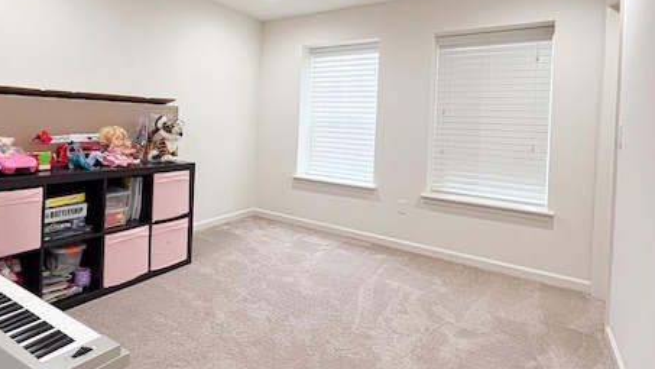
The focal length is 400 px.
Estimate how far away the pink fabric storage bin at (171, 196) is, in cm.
305.3
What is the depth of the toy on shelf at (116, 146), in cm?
292.0
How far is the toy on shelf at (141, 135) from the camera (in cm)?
328.5
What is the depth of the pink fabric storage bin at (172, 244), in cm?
303.7
